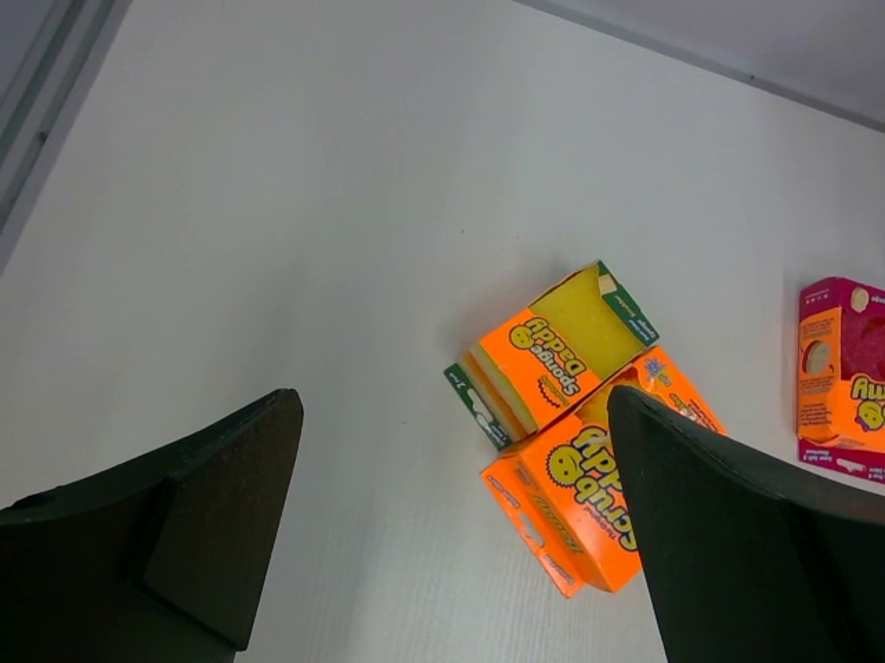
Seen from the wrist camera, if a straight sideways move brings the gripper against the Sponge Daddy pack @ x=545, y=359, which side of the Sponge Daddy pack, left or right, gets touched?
left
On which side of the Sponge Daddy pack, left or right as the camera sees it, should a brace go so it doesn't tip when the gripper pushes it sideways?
right
